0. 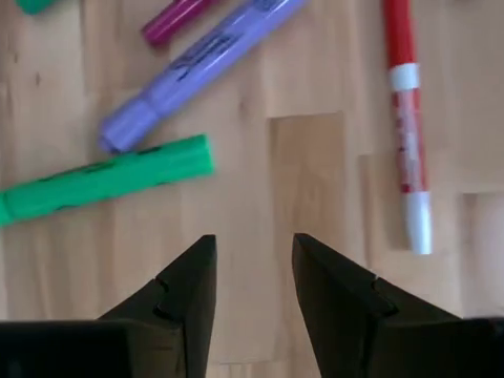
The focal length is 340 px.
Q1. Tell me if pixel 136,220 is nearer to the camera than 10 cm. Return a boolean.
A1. False

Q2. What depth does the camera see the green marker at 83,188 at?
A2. The camera sees the green marker at 83,188 at a depth of 14.4 cm.

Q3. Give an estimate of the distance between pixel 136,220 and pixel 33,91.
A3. Straight-line distance, pixel 136,220 to pixel 33,91: 8.1 cm.

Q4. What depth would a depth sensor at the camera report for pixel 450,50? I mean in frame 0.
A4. The depth at pixel 450,50 is 17.8 cm.

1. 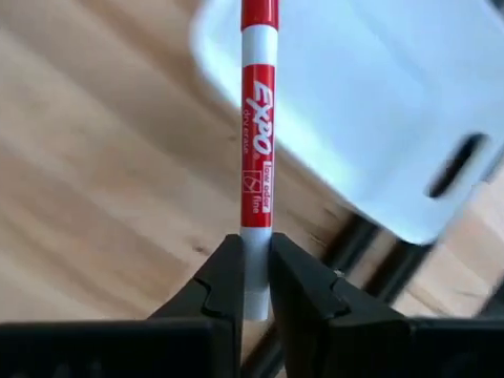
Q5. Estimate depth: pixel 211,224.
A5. From the viewpoint of this photo, pixel 211,224 is 26.3 cm away.

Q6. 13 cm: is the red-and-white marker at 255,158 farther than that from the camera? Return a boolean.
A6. False

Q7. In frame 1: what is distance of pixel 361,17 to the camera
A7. In camera coordinates, pixel 361,17 has a depth of 26.8 cm.

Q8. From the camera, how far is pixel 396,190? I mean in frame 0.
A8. By my estimate, pixel 396,190 is 17.4 cm from the camera.

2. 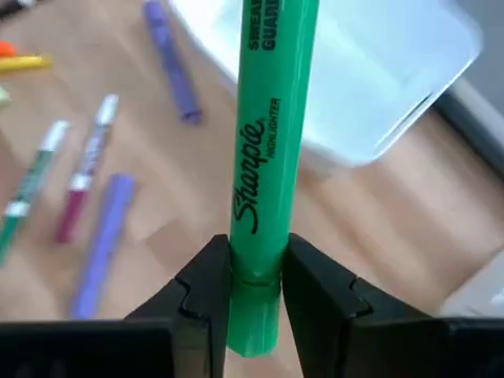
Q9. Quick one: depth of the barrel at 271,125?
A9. The camera sees the barrel at 271,125 at a depth of 8.4 cm.

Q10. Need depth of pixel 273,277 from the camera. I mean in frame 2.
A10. The depth at pixel 273,277 is 9.7 cm.

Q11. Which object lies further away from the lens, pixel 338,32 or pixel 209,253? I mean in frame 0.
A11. Between pixel 338,32 and pixel 209,253, the more distant from the lens is pixel 338,32.

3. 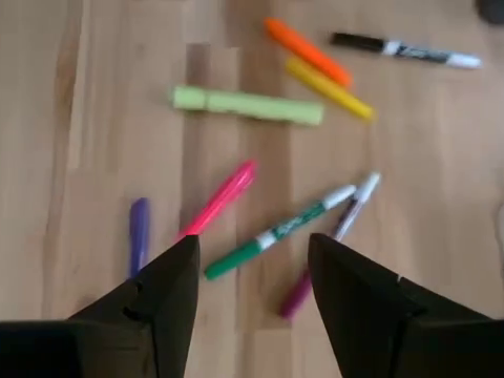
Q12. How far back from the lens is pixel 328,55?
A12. From where the picture was taken, pixel 328,55 is about 30.3 cm away.

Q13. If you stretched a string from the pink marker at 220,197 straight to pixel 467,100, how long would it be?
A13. The pink marker at 220,197 and pixel 467,100 sit about 24.3 cm from each other.

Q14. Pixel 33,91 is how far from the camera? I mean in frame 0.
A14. The distance between the lens and pixel 33,91 is 15.7 cm.

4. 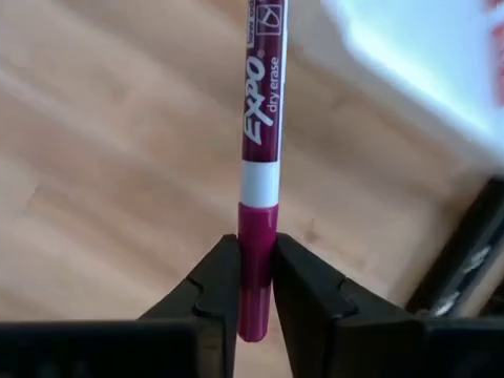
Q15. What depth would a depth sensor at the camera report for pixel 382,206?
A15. Along the camera's viewing axis, pixel 382,206 is 24.0 cm out.

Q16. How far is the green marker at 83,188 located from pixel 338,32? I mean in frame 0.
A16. From the green marker at 83,188 to pixel 338,32 it is 14.3 cm.

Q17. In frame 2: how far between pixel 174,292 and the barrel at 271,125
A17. The estimated distance from the barrel at 271,125 to pixel 174,292 is 4.5 cm.

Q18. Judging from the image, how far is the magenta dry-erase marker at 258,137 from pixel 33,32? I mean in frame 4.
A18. The magenta dry-erase marker at 258,137 and pixel 33,32 are 17.4 cm apart.

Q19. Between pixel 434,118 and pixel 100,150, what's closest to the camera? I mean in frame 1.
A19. Pixel 434,118 and pixel 100,150 differ in depth, and the closer of them is pixel 100,150.

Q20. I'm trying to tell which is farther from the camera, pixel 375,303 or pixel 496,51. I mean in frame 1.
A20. Of pixel 375,303 and pixel 496,51, the more distant from the viewpoint is pixel 496,51.

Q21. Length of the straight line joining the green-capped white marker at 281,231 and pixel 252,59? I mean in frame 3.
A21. The straight-line distance between the green-capped white marker at 281,231 and pixel 252,59 is 14.7 cm.

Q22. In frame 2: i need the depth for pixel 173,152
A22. Pixel 173,152 lies at roughly 29.6 cm from the camera.

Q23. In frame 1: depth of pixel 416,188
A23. Along the camera's viewing axis, pixel 416,188 is 25.3 cm out.

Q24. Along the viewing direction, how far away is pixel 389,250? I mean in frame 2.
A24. In camera coordinates, pixel 389,250 has a depth of 29.7 cm.

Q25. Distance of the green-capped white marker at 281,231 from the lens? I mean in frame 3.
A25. The camera sees the green-capped white marker at 281,231 at a depth of 26.2 cm.

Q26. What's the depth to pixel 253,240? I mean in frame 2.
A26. Relative to the camera, pixel 253,240 sits at a depth of 9.3 cm.

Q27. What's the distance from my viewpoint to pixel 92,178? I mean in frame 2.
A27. By my estimate, pixel 92,178 is 28.6 cm from the camera.

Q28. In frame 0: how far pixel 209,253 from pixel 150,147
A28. A string stretched from pixel 209,253 to pixel 150,147 would measure 9.0 cm.

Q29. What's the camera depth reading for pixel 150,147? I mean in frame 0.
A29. The distance between the lens and pixel 150,147 is 16.2 cm.

